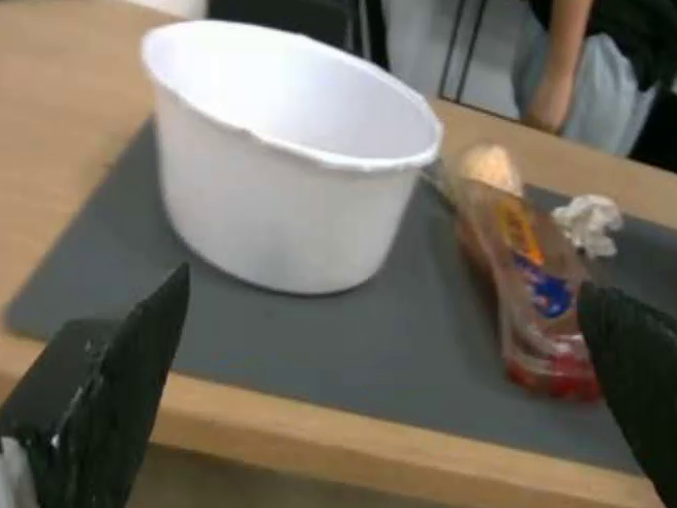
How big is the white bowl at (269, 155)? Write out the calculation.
Physical span ≈ 17.6 cm
Opposite edges: (156, 108), (403, 212)
Apparent span = √((403 - 156)² + (212 - 108)²) = 268 px
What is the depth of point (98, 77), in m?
0.561
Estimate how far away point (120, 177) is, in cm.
41.8
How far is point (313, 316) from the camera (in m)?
0.353
